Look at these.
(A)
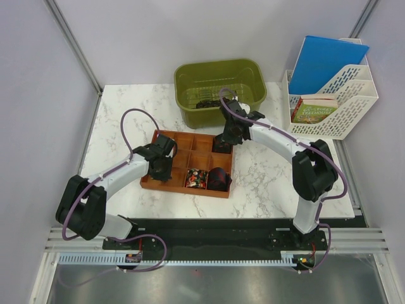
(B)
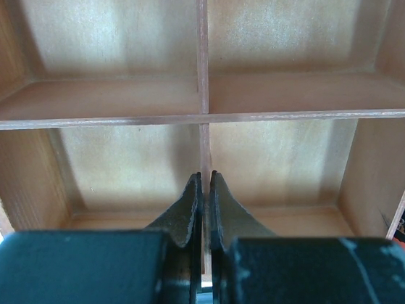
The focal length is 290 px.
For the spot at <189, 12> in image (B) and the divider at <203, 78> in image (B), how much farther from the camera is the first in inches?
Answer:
Compared with the divider at <203, 78> in image (B), the spot at <189, 12> in image (B) is farther from the lens by 1.1 inches.
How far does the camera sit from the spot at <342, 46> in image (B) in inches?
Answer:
Seen from the camera, the spot at <342, 46> in image (B) lies at a depth of 5.6 inches.
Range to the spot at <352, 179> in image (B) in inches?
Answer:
The spot at <352, 179> in image (B) sits 6.6 inches from the camera.
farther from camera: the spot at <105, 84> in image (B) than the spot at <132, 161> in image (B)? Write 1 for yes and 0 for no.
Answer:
0
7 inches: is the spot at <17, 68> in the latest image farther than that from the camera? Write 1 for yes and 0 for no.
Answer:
0
